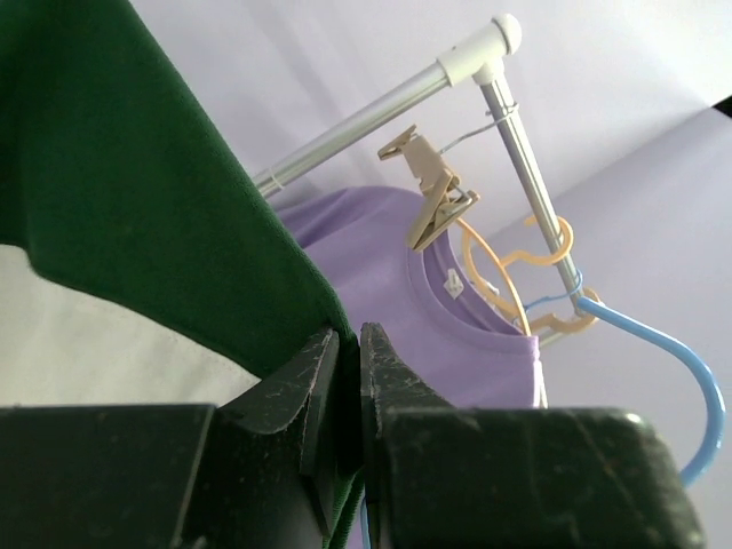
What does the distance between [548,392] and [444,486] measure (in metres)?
0.79

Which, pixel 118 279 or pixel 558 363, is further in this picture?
pixel 558 363

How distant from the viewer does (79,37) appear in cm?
16.3

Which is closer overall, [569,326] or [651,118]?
[569,326]

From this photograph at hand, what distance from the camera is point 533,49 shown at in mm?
615

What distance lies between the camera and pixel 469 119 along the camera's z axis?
2.234 feet

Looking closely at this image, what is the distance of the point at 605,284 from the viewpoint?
776mm

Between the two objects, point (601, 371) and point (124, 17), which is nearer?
point (124, 17)

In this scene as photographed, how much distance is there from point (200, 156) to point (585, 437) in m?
0.15

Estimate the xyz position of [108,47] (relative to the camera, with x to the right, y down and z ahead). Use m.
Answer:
(-0.094, -0.084, 0.160)

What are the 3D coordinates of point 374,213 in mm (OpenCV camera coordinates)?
(7, -92, 610)

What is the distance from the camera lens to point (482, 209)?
0.86m

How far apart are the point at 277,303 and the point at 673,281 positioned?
2.557 ft

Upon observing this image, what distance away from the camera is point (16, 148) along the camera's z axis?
0.604 ft

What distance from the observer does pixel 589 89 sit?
700 millimetres

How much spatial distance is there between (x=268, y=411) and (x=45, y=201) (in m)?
0.17

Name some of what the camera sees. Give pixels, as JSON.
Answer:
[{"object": "blue hanger hook", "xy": [687, 356]}]

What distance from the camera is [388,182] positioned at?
2.383 ft
